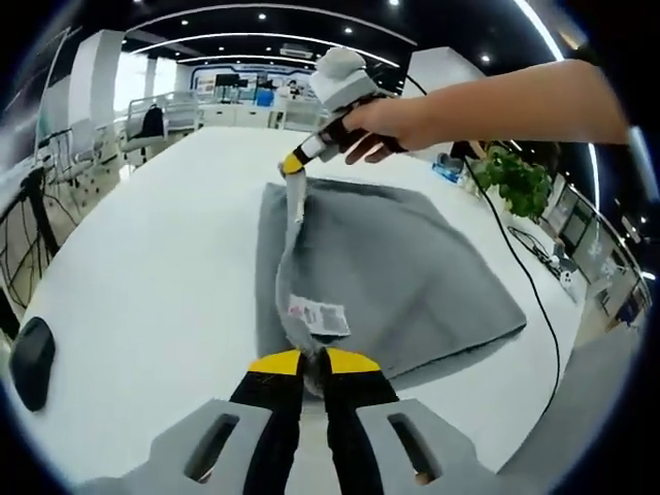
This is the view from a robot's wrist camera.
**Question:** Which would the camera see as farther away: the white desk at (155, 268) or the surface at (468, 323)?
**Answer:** The surface at (468, 323) is deeper.

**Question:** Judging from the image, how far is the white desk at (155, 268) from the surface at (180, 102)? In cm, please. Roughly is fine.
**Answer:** It's about 303 cm.

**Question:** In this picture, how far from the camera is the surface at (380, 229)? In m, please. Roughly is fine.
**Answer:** It's roughly 0.31 m from the lens.

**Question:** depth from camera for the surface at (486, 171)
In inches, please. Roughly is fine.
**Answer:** Approximately 26 in.

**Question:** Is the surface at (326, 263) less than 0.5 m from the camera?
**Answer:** yes

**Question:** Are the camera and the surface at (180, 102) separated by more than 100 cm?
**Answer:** yes

